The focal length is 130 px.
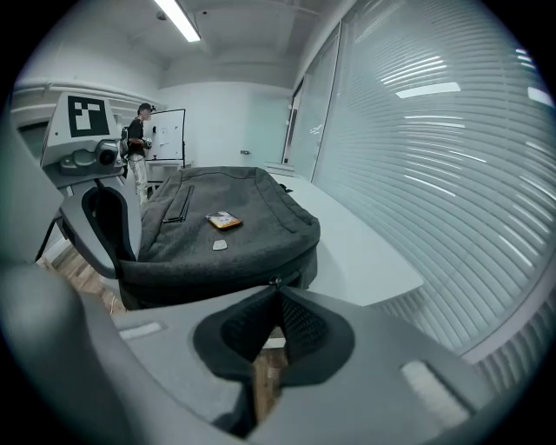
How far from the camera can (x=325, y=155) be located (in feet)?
2.60

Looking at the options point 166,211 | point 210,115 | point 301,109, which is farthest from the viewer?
point 210,115

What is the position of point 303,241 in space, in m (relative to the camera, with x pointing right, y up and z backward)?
(0.025, -0.020, -0.132)

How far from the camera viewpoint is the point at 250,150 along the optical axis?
259.4 centimetres

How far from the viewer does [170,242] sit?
14.8 centimetres

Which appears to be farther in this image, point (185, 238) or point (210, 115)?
point (210, 115)

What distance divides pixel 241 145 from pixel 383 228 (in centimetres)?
294.5

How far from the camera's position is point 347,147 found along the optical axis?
56.3 centimetres

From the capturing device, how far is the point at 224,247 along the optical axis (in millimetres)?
165

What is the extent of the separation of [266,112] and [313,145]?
213.2 cm

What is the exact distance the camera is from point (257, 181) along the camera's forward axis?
0.39 m

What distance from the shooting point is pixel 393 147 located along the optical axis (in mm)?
318

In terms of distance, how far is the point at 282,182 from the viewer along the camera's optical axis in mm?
765

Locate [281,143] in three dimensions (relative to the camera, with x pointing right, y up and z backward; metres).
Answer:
(0.037, 1.672, -2.582)

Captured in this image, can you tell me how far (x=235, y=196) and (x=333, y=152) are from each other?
0.68 m

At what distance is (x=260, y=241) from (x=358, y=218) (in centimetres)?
41.8

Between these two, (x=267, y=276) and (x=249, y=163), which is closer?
(x=267, y=276)

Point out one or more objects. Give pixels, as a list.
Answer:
- window blinds (453, 175)
